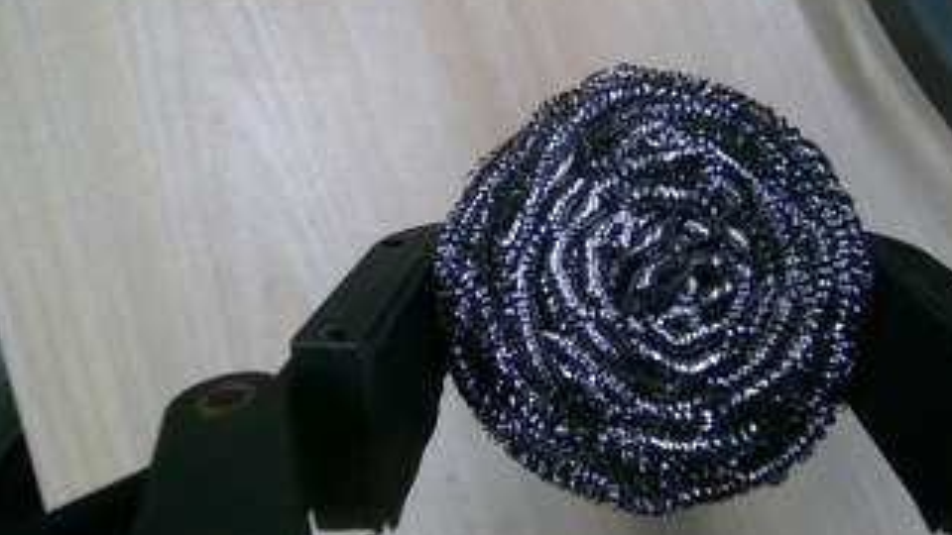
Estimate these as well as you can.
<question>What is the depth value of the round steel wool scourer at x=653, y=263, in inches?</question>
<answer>Around 3.1 inches.</answer>
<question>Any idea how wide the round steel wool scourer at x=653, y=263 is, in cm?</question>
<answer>Around 5.3 centimeters.</answer>
